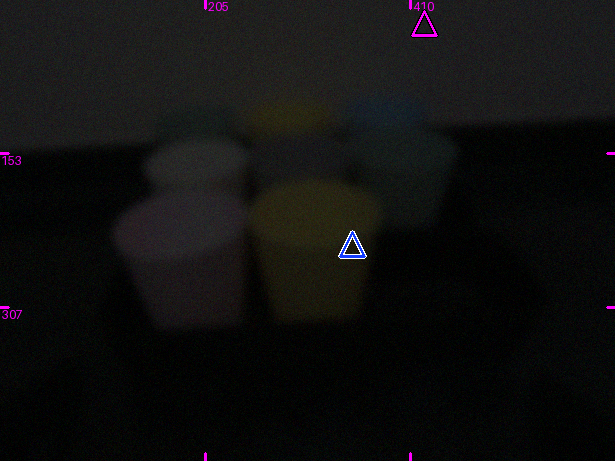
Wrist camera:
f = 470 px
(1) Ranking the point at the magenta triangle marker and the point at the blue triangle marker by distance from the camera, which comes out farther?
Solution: The point at the magenta triangle marker
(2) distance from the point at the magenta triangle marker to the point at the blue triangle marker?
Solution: 33.0 cm
